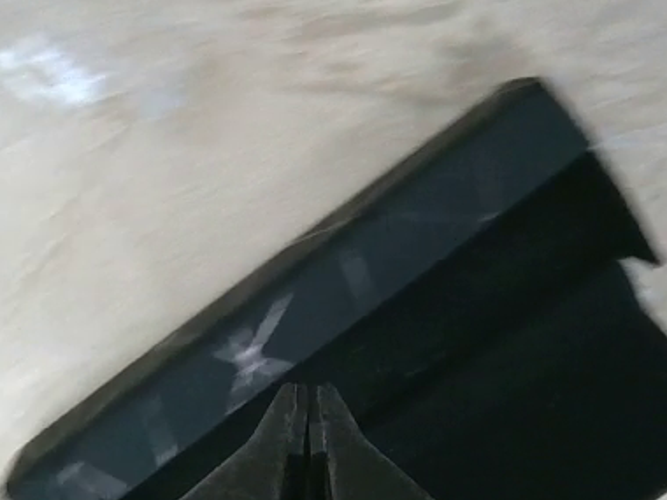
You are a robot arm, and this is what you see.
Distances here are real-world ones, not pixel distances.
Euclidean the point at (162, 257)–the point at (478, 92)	9.0 centimeters
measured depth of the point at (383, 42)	17.4 centimeters
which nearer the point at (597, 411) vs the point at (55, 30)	The point at (55, 30)
